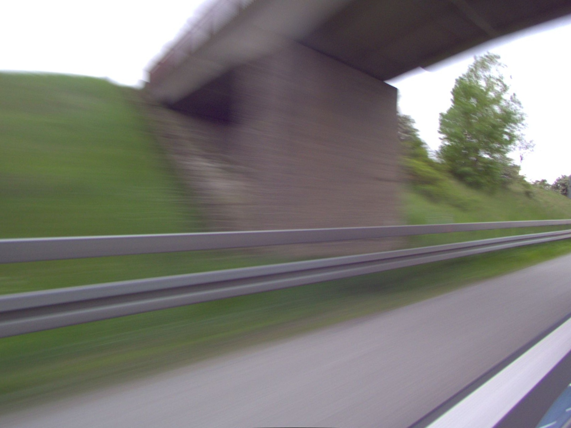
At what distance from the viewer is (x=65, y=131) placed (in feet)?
31.1

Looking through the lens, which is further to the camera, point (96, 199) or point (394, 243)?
point (394, 243)

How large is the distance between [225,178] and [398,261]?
7024mm

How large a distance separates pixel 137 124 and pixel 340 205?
7608 mm

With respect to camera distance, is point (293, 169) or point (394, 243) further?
point (394, 243)

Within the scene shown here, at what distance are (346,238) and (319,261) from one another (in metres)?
2.79

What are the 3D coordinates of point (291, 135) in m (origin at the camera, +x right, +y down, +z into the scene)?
(0.13, -1.76, 8.25)

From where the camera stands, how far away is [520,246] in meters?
12.0

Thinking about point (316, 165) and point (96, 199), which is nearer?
point (96, 199)

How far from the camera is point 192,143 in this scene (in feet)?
44.2

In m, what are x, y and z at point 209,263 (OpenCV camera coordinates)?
(-1.47, 0.92, 6.93)

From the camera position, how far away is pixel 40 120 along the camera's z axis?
33.2 ft

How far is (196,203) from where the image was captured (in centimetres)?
969

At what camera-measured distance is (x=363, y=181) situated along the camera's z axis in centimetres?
1001

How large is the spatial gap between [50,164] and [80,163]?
117cm

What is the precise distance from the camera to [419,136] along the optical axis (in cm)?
2710

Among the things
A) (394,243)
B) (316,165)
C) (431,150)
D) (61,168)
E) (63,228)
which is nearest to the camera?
(63,228)

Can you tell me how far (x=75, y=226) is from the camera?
6.62 m

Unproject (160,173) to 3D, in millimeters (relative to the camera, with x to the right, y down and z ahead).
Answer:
(-3392, -1067, 9738)

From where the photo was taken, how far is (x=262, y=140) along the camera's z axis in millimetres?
8056

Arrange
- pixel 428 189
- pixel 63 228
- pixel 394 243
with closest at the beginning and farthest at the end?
1. pixel 63 228
2. pixel 394 243
3. pixel 428 189

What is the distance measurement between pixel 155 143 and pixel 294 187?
600 centimetres

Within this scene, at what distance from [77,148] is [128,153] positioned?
1.20 metres
